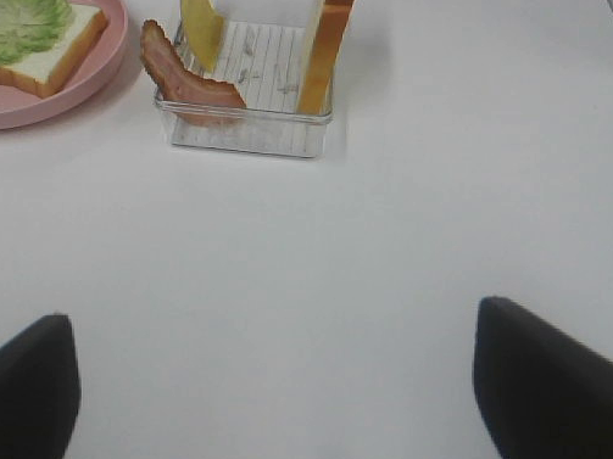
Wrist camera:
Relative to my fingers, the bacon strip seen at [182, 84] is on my left.
